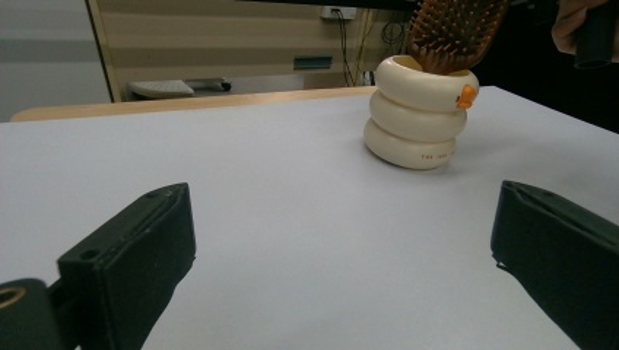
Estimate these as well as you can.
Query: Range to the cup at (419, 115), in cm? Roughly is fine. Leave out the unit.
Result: 30
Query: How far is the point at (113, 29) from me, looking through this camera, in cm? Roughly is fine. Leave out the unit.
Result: 115
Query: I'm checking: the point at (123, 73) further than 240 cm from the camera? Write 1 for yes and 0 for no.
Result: 0
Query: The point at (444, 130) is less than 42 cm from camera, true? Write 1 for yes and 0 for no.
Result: 1
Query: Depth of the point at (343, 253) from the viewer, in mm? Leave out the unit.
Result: 228
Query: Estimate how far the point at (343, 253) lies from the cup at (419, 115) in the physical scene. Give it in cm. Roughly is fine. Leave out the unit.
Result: 16
